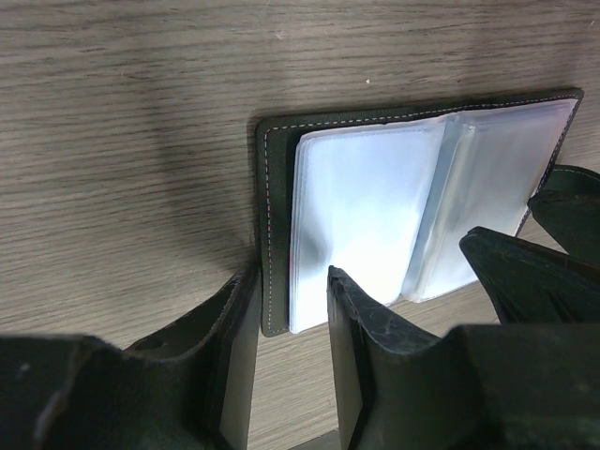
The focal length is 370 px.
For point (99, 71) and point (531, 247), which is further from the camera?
point (531, 247)

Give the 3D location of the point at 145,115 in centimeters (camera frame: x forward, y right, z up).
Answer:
(10.3, -4.4, 3.1)

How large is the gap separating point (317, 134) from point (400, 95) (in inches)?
1.48

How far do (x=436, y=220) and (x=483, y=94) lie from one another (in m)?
0.055

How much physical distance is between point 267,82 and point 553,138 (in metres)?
0.140

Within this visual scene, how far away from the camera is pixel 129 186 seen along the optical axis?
0.112 m

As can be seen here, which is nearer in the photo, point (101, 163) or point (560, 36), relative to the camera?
point (101, 163)

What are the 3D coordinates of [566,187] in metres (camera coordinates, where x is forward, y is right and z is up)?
(0.195, 0.142, 0.021)

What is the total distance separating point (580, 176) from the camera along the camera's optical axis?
18.9 cm

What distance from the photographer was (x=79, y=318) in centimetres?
13.1

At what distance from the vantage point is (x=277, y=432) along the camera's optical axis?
0.241 m

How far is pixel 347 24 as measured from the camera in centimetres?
11.1

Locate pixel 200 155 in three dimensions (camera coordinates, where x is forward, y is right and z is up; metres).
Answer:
(0.116, -0.032, 0.023)

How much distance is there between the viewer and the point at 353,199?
0.141 meters

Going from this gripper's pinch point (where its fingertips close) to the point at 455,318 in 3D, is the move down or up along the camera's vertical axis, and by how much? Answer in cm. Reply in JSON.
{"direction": "down", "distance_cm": 4.4}

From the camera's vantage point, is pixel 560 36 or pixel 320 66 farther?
pixel 560 36

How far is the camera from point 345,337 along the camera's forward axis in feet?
0.292

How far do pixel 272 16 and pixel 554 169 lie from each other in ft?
0.562

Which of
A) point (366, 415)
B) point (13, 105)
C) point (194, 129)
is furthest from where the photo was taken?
point (194, 129)

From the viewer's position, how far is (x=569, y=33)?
149 millimetres

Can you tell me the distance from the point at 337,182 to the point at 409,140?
0.104 ft

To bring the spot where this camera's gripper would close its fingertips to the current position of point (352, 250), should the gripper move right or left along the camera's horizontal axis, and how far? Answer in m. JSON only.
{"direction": "right", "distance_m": 0.025}

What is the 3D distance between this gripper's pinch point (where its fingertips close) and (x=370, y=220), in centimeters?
3.8

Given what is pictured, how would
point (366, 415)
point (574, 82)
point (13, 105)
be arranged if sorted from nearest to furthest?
point (366, 415) → point (13, 105) → point (574, 82)

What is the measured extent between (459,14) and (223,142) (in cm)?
9.2

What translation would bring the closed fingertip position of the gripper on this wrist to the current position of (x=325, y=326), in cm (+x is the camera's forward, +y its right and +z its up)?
(4.6, 1.7, -3.5)

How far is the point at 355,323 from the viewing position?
85 mm
